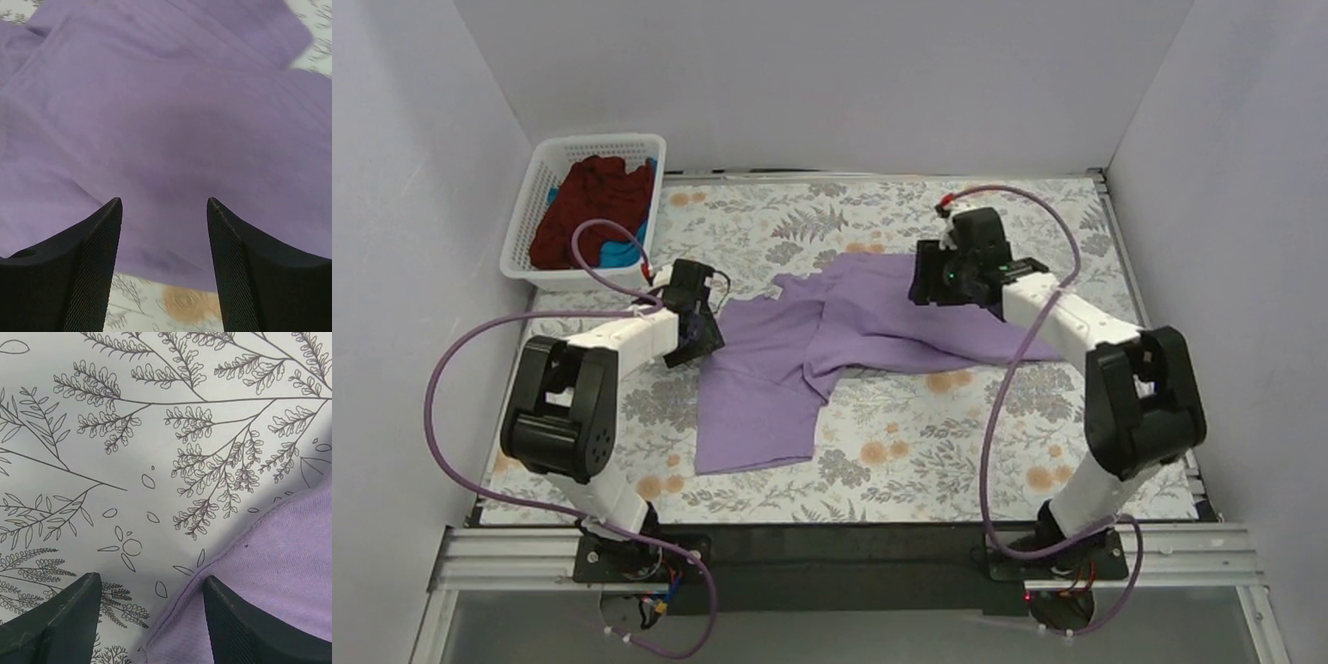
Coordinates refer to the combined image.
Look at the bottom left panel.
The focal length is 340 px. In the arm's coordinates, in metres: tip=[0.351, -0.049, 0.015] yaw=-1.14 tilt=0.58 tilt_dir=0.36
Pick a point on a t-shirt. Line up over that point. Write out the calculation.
T-shirt: at (331, 547)
Spot straight below the gripper: (149, 579)
Error right in the picture ≈ 0.080 m
Error up in the picture ≈ 0.015 m
Picture right, in the arm's axes = (cos(yaw), sin(yaw)) = (cos(-1.14), sin(-1.14)) = (0.418, -0.909)
Picture up, in the arm's axes = (-sin(yaw), cos(yaw)) = (0.909, 0.418)
Move = error right × picture right + error up × picture up = 0.080 × (0.418, -0.909) + 0.015 × (0.909, 0.418) = (0.047, -0.066) m
New position = tip + move = (0.351, -0.049) + (0.047, -0.066) = (0.398, -0.115) m
Length of the move = √(0.047² + (-0.066)²) = 0.081 m
Lined up to begin with (within 0.02 m)? 0.081 ≥ 0.02, so no
